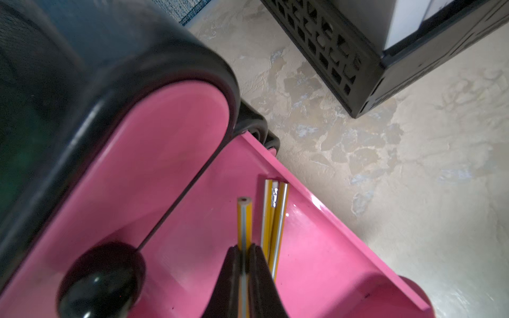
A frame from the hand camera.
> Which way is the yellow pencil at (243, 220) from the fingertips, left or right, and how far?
0.2 centimetres left
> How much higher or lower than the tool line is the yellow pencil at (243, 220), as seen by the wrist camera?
2.9 centimetres up
